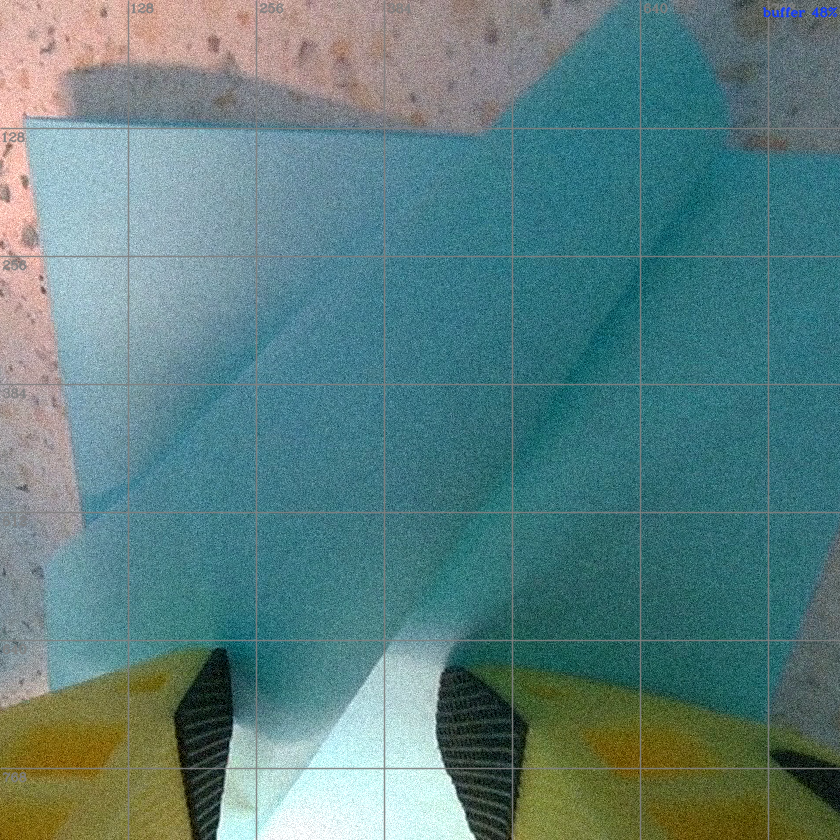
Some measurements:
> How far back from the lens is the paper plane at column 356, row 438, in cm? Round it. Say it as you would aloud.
Eight centimetres
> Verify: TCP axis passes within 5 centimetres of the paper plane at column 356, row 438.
Yes
